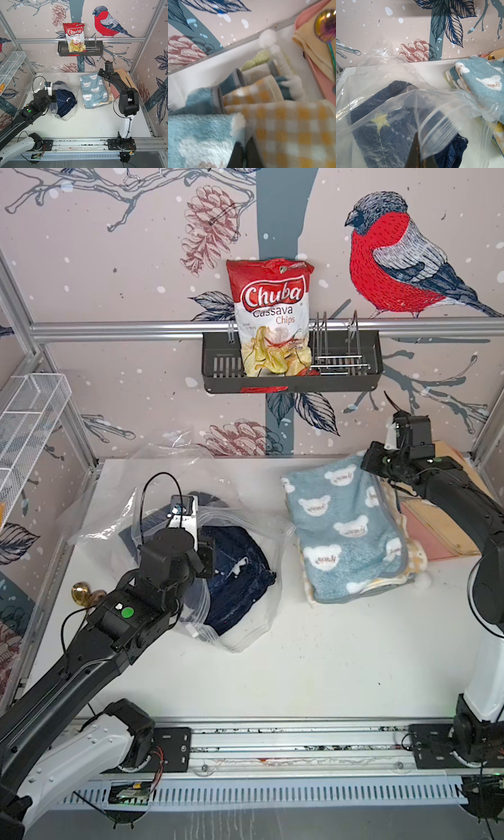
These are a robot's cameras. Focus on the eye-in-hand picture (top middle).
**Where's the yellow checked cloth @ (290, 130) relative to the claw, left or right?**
right

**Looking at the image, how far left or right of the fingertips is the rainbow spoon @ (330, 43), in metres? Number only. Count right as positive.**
+0.167

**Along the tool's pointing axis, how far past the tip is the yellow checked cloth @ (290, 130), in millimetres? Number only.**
10

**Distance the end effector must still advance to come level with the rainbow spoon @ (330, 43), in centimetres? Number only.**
13.2

